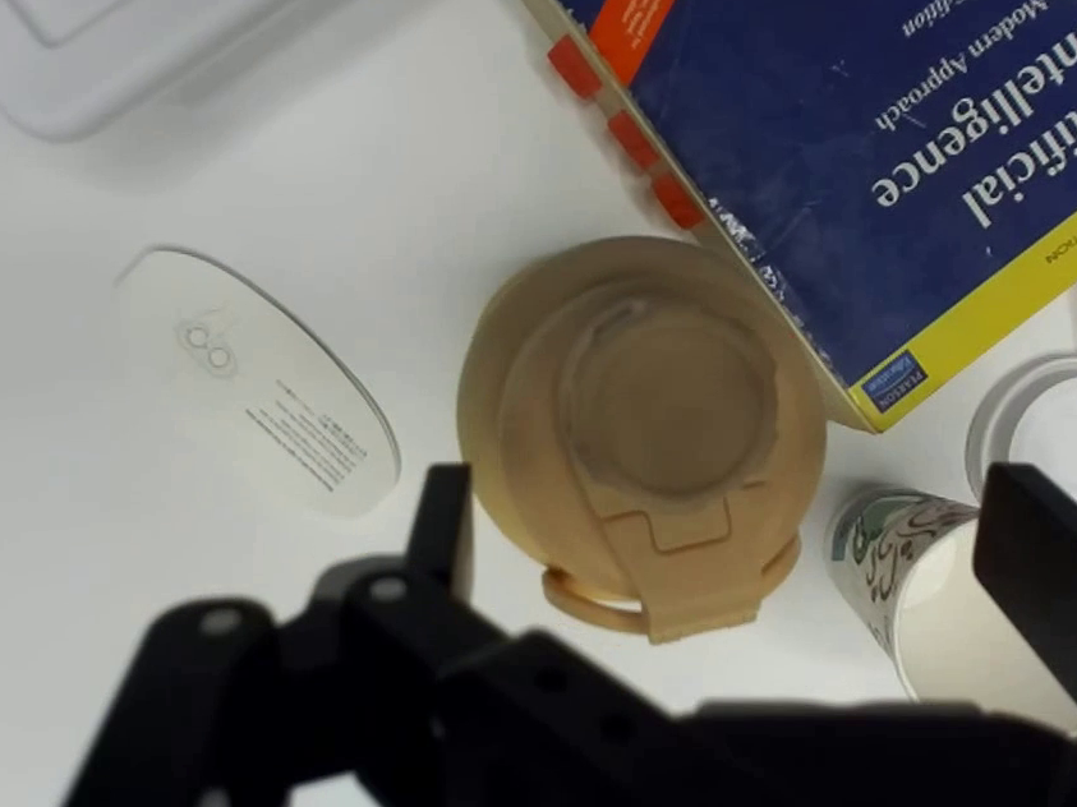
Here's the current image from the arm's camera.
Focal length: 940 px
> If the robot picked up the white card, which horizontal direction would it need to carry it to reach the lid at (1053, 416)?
right
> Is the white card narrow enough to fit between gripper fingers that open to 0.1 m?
yes
